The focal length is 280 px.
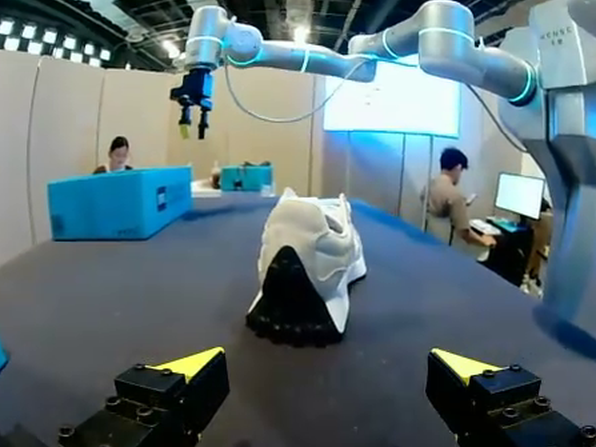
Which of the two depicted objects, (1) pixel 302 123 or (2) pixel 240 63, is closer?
(2) pixel 240 63

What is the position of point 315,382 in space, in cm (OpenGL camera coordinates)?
(1.0, -11.6, -18.4)

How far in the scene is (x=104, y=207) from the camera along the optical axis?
1.656 ft

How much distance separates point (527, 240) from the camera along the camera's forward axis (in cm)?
188.2

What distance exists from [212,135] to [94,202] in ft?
7.494

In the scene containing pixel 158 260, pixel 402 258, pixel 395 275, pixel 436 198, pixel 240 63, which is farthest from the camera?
pixel 436 198

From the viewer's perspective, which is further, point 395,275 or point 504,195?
point 504,195

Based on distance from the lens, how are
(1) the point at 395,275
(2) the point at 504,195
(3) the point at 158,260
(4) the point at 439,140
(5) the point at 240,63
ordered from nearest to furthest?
(1) the point at 395,275, (3) the point at 158,260, (5) the point at 240,63, (4) the point at 439,140, (2) the point at 504,195

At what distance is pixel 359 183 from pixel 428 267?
204.5 centimetres

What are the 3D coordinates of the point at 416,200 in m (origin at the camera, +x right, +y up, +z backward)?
(1.024, 0.210, -2.297)

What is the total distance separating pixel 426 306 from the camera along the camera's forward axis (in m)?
0.294

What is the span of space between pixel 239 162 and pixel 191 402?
2.673m

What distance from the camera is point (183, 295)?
0.311 metres

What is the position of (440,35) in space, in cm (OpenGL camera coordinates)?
(27.1, 39.2, -42.4)

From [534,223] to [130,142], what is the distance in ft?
12.666

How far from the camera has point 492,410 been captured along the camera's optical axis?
51 millimetres

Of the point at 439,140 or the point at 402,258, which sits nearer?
the point at 402,258

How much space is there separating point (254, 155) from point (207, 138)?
1.736 ft

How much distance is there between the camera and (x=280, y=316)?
23.0 centimetres

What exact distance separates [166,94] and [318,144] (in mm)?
1685

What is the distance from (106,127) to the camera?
82.08 inches

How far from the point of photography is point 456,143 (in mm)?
2123

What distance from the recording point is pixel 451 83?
1.605 metres
